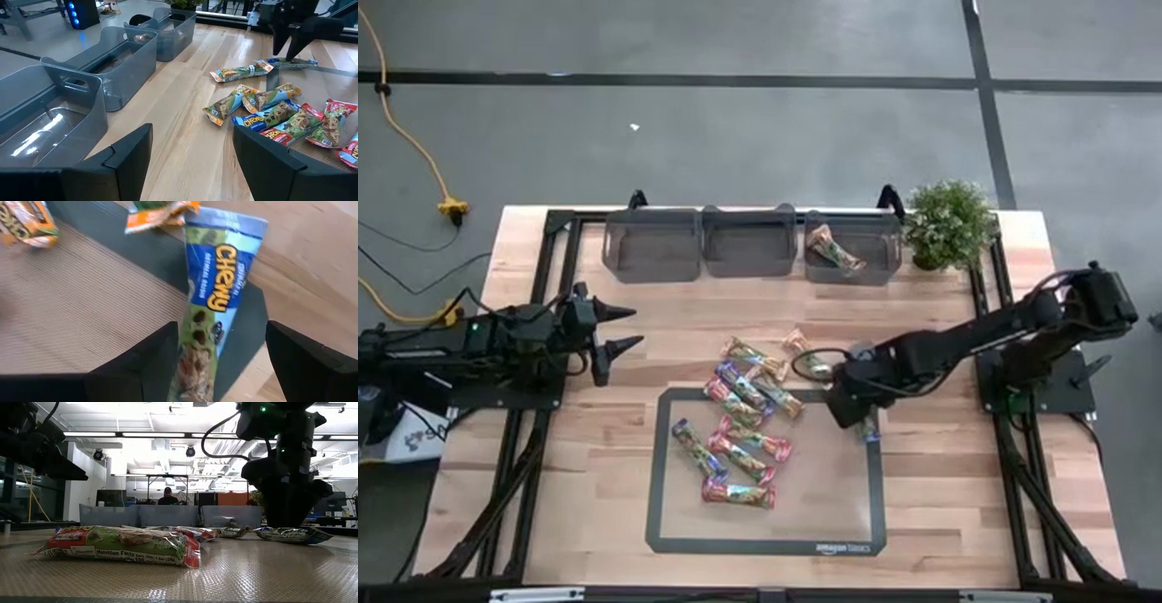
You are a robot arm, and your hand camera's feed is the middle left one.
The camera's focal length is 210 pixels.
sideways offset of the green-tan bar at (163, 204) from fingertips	left 2.9 centimetres
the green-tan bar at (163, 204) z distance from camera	9.9 centimetres
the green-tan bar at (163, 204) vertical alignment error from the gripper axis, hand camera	up 6.2 centimetres
